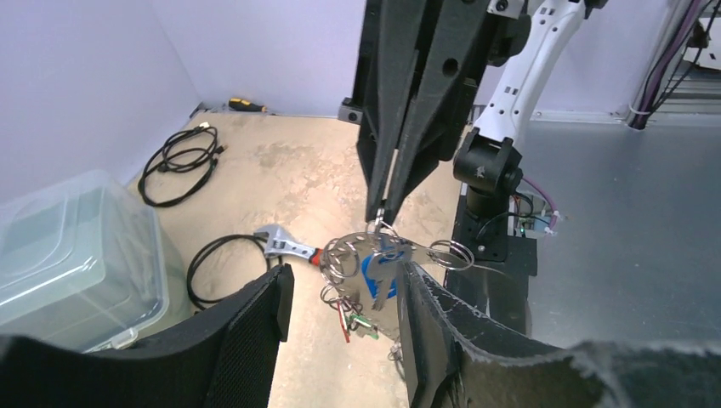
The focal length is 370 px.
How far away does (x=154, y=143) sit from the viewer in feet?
2.92

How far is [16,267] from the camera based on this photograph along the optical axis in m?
0.38

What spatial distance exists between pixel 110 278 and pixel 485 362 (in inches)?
17.87

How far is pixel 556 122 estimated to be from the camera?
0.72 m

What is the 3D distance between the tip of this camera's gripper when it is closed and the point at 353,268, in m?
0.04

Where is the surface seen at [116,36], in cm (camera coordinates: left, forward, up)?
(53.2, 77.7, 36.3)

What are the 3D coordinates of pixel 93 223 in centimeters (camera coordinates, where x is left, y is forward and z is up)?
(31.6, 42.3, -2.0)

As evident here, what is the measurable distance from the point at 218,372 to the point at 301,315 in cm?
47.8

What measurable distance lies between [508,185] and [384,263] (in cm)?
37.2

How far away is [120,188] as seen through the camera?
0.51 m

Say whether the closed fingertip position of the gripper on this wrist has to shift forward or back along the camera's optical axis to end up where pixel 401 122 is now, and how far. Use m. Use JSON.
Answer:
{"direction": "forward", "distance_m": 0.026}

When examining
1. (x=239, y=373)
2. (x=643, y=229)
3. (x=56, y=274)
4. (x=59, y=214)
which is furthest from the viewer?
(x=643, y=229)

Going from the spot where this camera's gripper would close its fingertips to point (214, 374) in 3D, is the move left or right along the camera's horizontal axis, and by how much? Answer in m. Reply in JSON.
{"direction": "left", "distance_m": 0.023}

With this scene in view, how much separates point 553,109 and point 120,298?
31.24 inches

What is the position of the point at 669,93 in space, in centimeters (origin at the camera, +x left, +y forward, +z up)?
(-57.6, 68.5, 21.1)

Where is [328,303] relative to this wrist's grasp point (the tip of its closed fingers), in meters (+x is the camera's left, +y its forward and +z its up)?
(0.046, 0.385, -0.117)

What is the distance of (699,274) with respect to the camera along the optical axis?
0.48 meters

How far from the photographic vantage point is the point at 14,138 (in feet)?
2.07

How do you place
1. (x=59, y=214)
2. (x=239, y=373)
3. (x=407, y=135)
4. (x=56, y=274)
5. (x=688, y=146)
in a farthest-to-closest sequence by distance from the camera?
1. (x=688, y=146)
2. (x=59, y=214)
3. (x=56, y=274)
4. (x=407, y=135)
5. (x=239, y=373)

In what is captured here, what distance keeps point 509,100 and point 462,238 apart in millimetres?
215

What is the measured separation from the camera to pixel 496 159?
1.570ft

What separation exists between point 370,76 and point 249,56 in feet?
2.53

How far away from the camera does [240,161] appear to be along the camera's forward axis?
80.3 cm

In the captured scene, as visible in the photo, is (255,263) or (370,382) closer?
(370,382)

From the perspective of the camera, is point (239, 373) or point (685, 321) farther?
point (685, 321)

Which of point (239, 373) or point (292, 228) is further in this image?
point (292, 228)

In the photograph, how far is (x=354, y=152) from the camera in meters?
0.77
